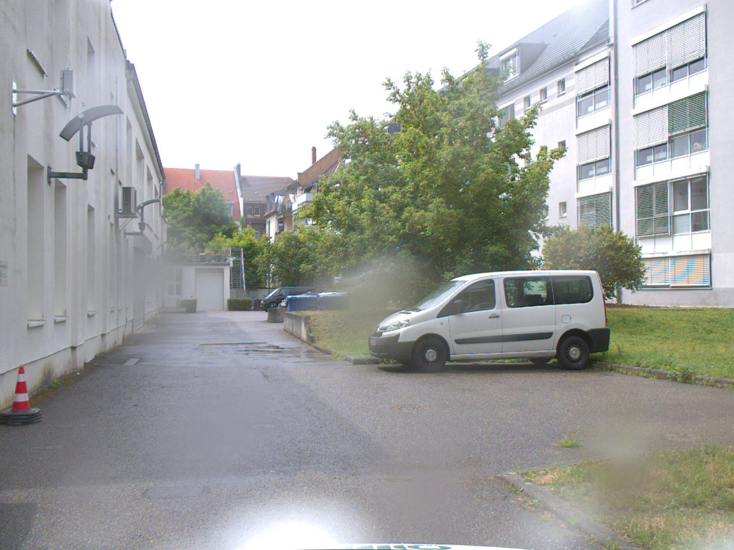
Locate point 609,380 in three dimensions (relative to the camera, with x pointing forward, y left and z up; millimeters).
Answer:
(12055, -3918, -1627)

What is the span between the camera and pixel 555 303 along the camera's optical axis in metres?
14.9

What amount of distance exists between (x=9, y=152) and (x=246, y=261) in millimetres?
67160

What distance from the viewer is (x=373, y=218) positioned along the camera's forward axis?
2218 cm

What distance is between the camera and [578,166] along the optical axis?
124 ft

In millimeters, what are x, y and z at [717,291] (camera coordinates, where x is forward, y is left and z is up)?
(29136, -13666, -622)

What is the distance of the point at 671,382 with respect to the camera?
11699mm

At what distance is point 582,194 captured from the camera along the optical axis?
122 feet

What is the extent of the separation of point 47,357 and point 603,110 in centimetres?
3062

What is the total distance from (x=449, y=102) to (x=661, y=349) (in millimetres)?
11142

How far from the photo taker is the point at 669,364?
13.2 metres

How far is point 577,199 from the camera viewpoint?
3771 cm

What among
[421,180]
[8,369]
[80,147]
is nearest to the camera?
[8,369]

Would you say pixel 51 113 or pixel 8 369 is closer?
pixel 8 369

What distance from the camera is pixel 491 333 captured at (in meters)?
14.6

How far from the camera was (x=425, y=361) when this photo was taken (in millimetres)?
14390

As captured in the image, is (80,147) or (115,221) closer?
(80,147)

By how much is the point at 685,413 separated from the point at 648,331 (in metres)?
12.2

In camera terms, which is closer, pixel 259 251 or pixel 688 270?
pixel 688 270

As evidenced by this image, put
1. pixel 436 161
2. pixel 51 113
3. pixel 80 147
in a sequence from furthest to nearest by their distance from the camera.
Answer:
pixel 436 161, pixel 80 147, pixel 51 113

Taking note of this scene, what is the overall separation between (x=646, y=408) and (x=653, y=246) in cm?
2557

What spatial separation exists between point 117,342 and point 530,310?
40.7 ft

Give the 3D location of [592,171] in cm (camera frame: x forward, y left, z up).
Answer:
(3674, -1115, 490)
